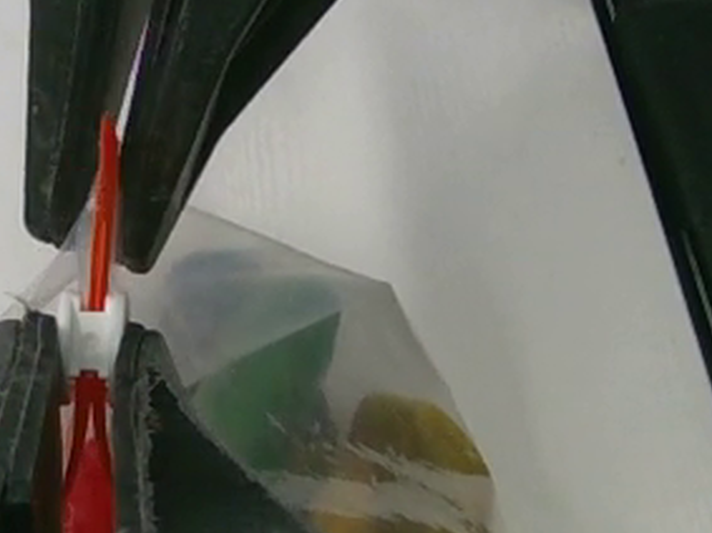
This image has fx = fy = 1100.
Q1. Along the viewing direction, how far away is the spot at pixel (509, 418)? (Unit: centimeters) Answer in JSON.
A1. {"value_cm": 38.7}

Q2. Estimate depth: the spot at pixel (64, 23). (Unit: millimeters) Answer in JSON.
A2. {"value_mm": 151}

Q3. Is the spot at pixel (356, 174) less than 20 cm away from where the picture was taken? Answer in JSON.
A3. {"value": false}

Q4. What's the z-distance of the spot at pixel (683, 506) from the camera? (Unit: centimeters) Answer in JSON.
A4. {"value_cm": 37.3}

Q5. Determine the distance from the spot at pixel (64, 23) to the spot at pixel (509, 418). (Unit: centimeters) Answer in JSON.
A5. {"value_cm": 26.7}

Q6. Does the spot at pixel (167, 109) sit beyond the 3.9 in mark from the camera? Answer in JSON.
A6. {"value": true}

